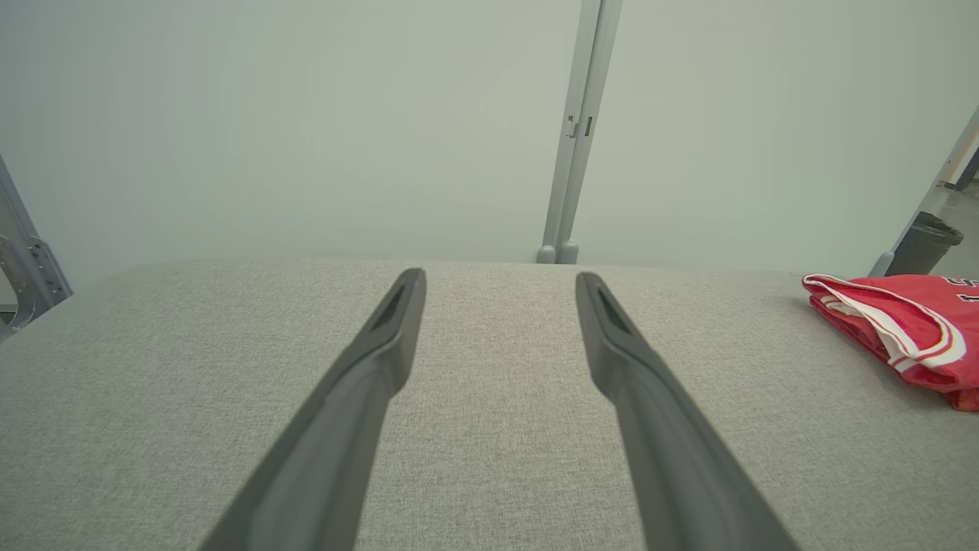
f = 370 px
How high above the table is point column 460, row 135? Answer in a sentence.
Its height is 3.2 inches.
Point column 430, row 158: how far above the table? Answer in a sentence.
Its height is 1.6 inches.
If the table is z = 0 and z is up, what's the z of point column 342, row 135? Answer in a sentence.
It's 2.9 inches up.
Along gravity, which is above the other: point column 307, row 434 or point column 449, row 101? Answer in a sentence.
Point column 307, row 434 is higher.
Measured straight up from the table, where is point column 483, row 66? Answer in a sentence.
Its height is 7.5 inches.
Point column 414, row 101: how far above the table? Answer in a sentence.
Its height is 5.2 inches.
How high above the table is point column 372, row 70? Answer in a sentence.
Its height is 6.8 inches.
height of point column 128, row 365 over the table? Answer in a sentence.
Its height is 0.0 inches.
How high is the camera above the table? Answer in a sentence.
The camera is at 8.4 inches.
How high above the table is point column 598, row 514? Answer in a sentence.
It's 0.0 inches up.
